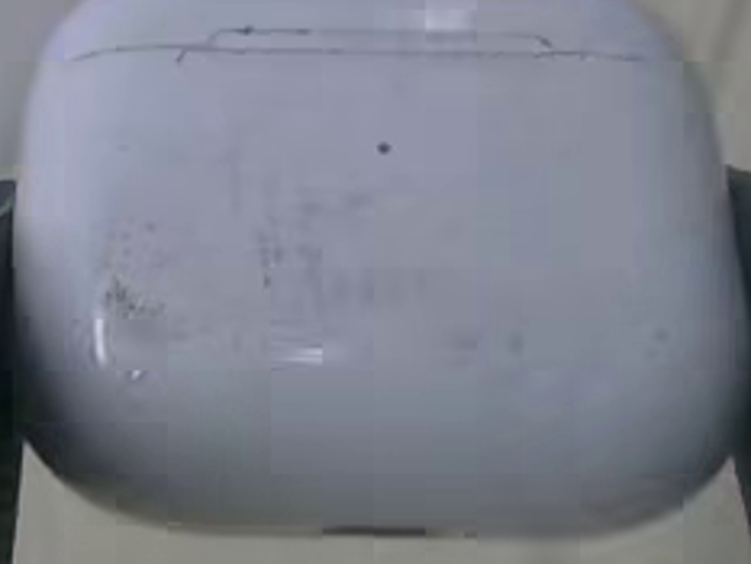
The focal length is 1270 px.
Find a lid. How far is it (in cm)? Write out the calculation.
Location: (372, 4)
Opposite edges: (75, 11), (646, 11)
Span in the image = 646 − 75 = 571 px
Real span ≈ 4.3 cm
Depth = focal length × real span / span in the image = 1270 × 4.3 / 571 = 9.6 cm
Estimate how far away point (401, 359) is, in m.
0.077
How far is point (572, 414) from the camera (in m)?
0.077
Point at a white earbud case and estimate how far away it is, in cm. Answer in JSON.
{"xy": [378, 243], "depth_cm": 8.0}
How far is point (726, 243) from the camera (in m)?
0.085
